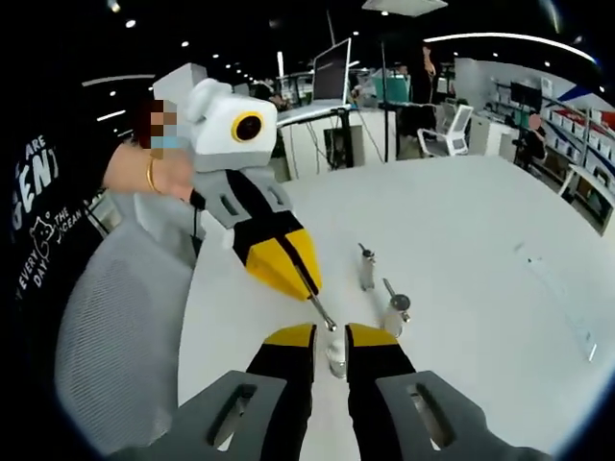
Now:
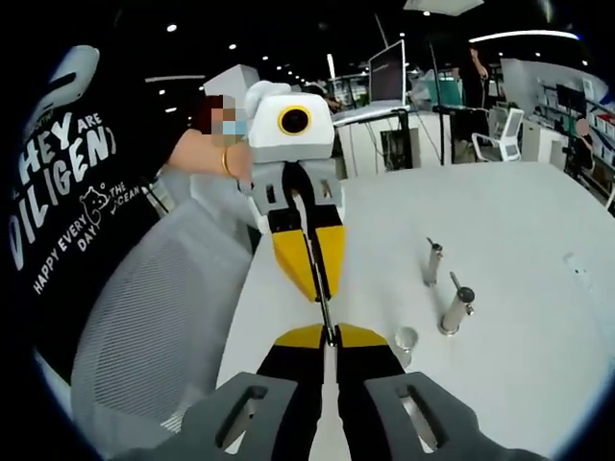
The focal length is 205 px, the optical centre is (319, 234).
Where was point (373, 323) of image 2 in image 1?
hidden
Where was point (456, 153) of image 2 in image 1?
[401, 148]
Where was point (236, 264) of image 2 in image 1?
[178, 281]
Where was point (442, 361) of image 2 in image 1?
hidden
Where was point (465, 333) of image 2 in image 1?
[409, 335]
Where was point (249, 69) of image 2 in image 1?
[198, 68]
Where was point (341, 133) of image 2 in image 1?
[284, 133]
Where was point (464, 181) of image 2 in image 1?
[405, 179]
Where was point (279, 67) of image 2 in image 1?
[228, 66]
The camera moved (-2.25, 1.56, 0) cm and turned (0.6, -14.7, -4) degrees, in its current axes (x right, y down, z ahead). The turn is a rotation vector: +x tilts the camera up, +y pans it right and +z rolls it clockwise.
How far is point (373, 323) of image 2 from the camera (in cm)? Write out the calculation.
Match in image 1: hidden, so can't triangulate
Depth ≈ 21.5 cm
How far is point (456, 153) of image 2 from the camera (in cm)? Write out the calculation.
Match in image 1: (401, 148)
Lens distortion: too large to triangulate
Depth ≈ 212.1 cm
